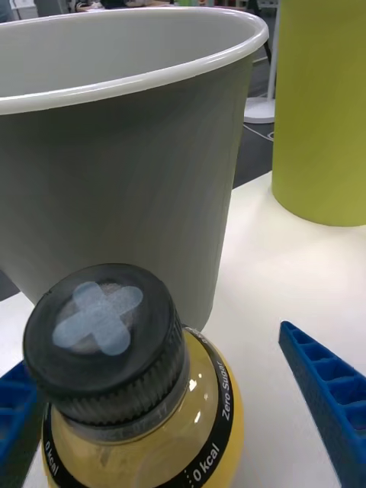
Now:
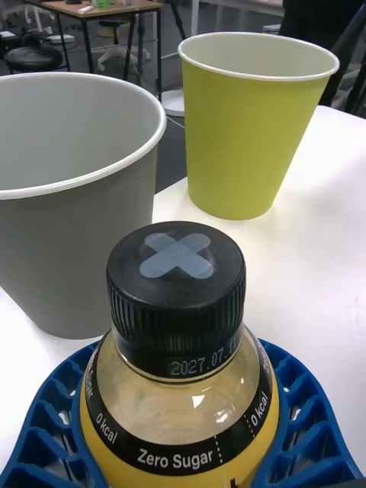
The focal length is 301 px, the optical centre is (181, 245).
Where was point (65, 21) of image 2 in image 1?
hidden
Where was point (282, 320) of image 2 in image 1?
out of view
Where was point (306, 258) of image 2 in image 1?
out of view
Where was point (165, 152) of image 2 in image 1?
[244, 158]
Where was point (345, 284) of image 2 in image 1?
out of view
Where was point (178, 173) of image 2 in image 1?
hidden
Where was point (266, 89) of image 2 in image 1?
out of view
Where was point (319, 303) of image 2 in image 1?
out of view
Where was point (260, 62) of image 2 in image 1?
out of view
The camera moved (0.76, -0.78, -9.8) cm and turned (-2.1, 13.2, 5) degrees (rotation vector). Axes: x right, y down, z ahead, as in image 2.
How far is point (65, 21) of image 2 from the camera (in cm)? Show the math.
Match in image 1: hidden, so can't triangulate
Depth by eye ≈ 307.5 cm
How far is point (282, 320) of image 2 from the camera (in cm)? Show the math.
Match in image 1: out of view, so can't triangulate
Depth by eye ≈ 38.0 cm
